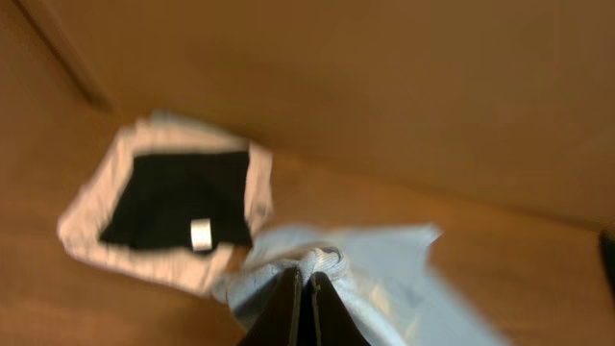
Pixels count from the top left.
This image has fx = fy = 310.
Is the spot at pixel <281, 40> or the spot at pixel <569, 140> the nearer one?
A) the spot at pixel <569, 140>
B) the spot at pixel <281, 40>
B) the spot at pixel <281, 40>
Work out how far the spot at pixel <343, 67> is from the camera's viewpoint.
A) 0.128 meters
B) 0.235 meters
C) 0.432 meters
C) 0.432 meters
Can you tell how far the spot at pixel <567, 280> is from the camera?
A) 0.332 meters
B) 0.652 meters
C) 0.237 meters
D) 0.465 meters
B) 0.652 meters
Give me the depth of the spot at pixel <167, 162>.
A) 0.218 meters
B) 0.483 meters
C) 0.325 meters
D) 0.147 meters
B) 0.483 meters
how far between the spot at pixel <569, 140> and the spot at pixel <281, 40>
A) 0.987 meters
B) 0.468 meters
B) 0.468 meters
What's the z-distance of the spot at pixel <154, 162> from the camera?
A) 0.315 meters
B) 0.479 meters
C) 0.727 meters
B) 0.479 meters
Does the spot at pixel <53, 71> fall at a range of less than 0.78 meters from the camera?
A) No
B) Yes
B) Yes
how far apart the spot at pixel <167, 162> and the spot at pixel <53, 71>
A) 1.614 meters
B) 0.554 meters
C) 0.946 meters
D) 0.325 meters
D) 0.325 meters
